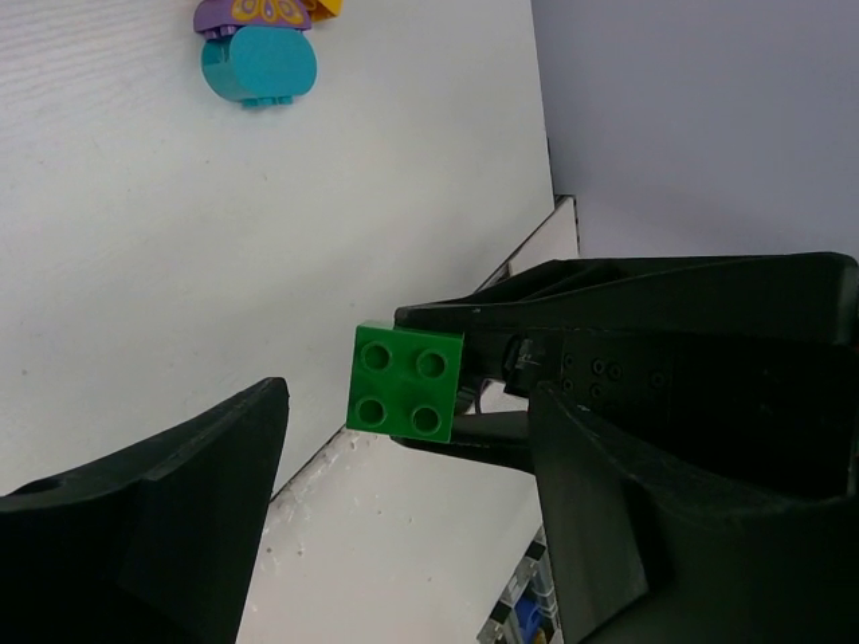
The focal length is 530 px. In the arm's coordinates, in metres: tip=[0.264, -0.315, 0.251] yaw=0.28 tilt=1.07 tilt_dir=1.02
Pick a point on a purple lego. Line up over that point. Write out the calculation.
Purple lego: pixel (216, 26)
Spot straight below the gripper: (399, 388)
Error right in the image ~ 0.077 m, after correcting for the viewing angle (in raw pixels, the point is left of the landing spot)
Error up in the image ~ 0.145 m
Image right, in the arm's axes = (cos(yaw), sin(yaw)) = (cos(0.28), sin(0.28)) = (0.961, 0.276)
Image up, in the arm's axes = (-sin(yaw), cos(yaw)) = (-0.276, 0.961)
Move = error right * image right + error up * image up = 0.077 * (0.961, 0.276) + 0.145 * (-0.276, 0.961) = (0.034, 0.161) m
New position = tip + move = (0.264, -0.315) + (0.034, 0.161) = (0.298, -0.154) m
Length of the move = sqrt(0.034**2 + 0.161**2) = 0.165 m
Lined up before moving (within 0.02 m)? 0.165 >= 0.02, so no
